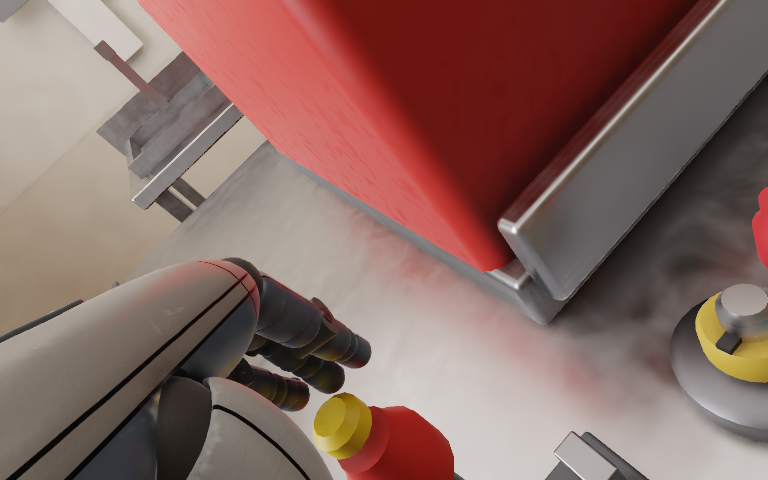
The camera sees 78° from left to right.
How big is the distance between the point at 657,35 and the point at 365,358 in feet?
1.606

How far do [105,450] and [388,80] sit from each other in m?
0.347

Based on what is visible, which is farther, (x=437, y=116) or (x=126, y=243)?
(x=126, y=243)

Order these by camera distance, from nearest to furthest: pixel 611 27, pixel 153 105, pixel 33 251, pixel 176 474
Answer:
1. pixel 176 474
2. pixel 611 27
3. pixel 153 105
4. pixel 33 251

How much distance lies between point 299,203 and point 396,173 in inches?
25.99

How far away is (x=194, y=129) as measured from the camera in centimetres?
172.6

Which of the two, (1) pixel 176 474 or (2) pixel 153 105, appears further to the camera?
(2) pixel 153 105

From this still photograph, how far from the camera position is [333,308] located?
0.765 m

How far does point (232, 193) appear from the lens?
141.0 cm

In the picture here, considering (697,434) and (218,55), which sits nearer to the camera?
(697,434)

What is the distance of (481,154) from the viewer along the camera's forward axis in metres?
0.434

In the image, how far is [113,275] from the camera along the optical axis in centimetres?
359.8

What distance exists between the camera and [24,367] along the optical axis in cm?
6.2

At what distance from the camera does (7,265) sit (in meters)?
3.261

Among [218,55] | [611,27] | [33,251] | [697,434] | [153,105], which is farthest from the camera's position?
[33,251]

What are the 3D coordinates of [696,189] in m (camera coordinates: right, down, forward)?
(0.342, -0.055, 0.521)

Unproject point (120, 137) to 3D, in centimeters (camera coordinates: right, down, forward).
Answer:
(-123.3, -48.0, 222.9)

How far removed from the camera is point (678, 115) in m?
0.462

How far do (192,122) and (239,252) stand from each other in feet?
2.728

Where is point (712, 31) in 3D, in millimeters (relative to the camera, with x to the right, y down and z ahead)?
(307, -195, 445)

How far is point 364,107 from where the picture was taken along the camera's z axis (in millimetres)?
387

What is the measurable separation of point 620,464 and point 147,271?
1363mm
